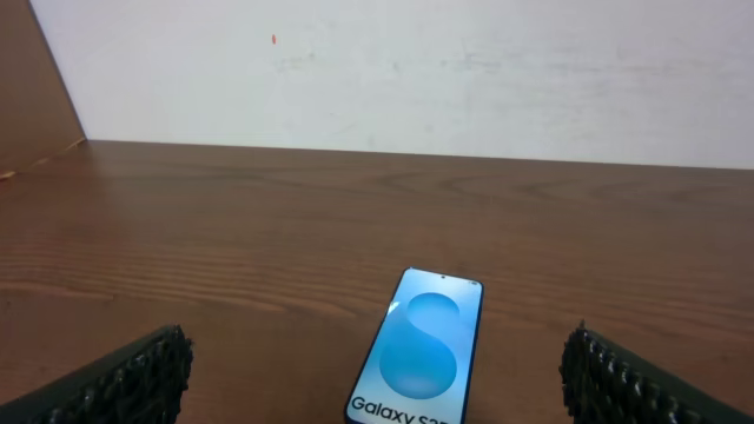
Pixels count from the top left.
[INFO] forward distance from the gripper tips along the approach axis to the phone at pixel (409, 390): 11 cm
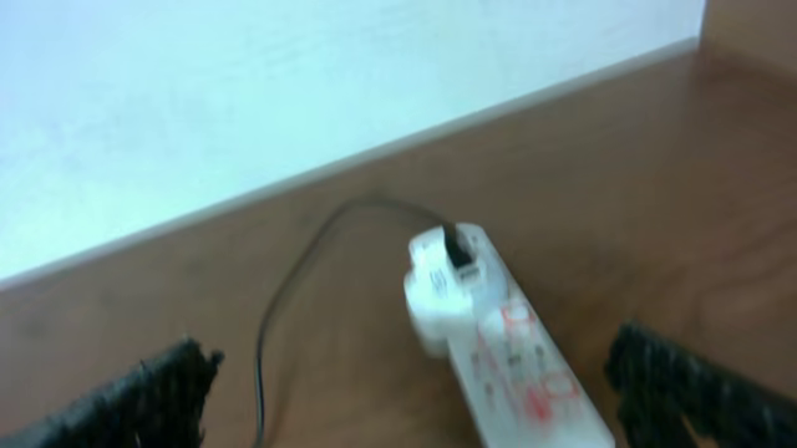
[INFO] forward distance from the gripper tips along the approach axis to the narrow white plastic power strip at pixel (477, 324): 15 cm
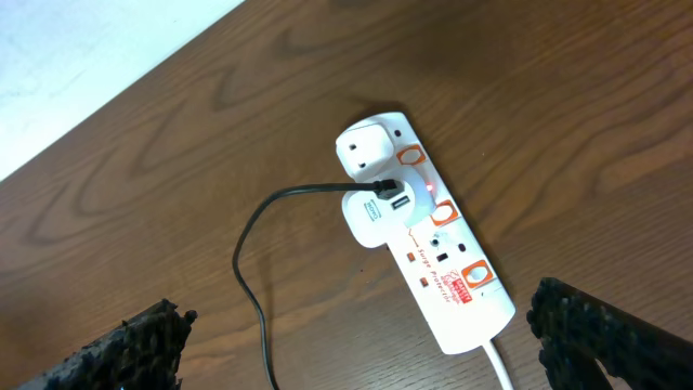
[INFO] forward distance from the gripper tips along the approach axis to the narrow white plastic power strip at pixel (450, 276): 15 cm
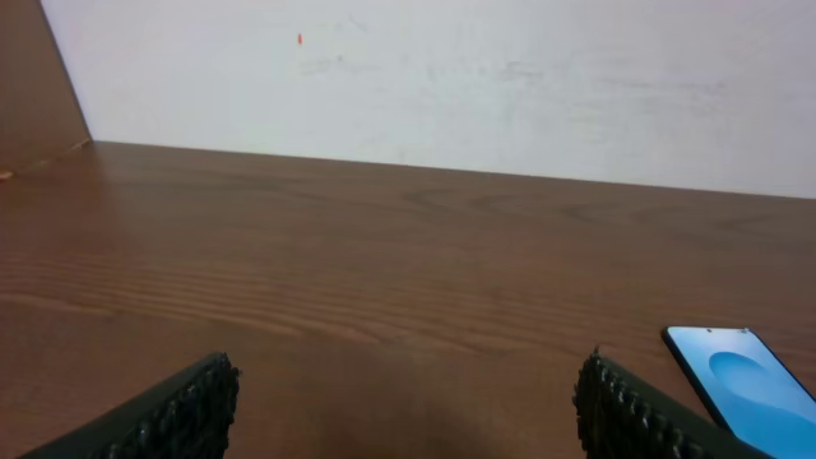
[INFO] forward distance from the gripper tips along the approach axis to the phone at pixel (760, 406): 13 cm
